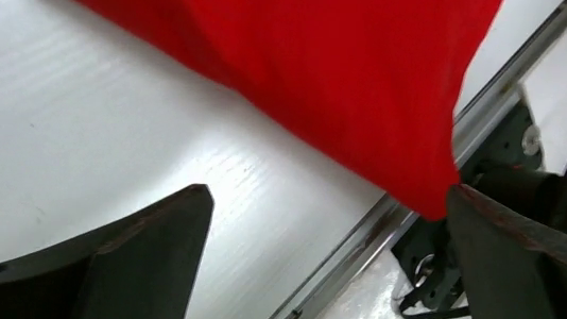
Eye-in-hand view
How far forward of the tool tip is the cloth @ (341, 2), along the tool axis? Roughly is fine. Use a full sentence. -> Measured along the approach axis, the fingertips are short of the cloth @ (341, 2) by 0.10 m.
